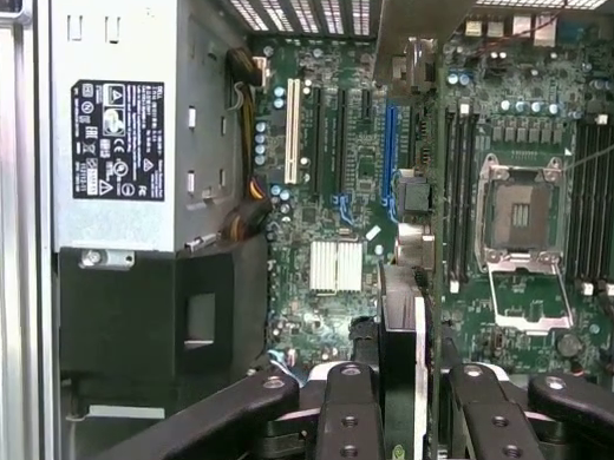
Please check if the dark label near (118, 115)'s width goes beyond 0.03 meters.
Yes
